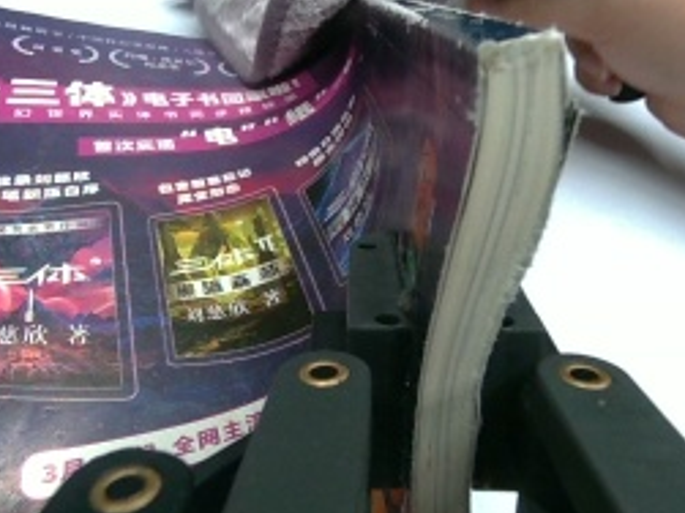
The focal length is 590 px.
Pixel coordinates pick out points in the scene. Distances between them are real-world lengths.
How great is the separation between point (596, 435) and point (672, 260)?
0.653 ft

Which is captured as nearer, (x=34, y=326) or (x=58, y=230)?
(x=34, y=326)

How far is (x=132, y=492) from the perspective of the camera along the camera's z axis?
6.2cm

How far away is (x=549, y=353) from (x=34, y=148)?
17.4 cm

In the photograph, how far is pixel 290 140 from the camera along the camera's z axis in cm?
22.5

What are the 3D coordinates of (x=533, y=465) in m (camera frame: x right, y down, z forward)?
(0.025, 0.027, 0.076)

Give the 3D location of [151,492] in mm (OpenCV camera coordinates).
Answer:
(-19, 23, 59)

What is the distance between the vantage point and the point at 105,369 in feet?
0.461

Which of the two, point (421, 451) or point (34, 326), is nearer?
point (421, 451)

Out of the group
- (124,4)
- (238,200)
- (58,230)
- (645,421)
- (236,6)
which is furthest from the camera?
(124,4)

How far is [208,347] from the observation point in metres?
0.151

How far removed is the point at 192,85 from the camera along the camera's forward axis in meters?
0.241

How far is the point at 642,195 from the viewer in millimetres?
265

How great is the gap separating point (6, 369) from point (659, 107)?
26.8 cm

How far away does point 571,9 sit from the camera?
9.21 inches

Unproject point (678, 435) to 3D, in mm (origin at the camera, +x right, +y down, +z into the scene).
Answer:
(35, 19, 60)

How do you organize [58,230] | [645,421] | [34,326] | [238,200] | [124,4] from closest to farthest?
[645,421] < [34,326] < [58,230] < [238,200] < [124,4]

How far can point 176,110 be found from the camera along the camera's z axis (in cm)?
22.5

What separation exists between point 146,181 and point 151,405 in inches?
3.24

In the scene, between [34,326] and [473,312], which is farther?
[34,326]

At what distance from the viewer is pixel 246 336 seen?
0.509ft

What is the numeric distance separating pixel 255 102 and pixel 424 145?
174 mm

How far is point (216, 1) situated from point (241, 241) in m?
0.130
